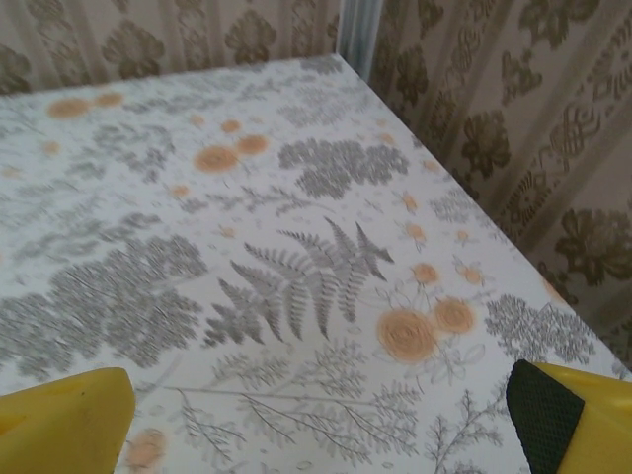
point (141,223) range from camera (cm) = 31.5
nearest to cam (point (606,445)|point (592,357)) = point (606,445)
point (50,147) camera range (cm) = 36.4
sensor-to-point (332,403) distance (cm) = 23.6
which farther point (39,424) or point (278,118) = point (278,118)
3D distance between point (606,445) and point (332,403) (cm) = 18.8
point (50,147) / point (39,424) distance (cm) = 38.3
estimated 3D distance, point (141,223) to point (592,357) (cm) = 35.4
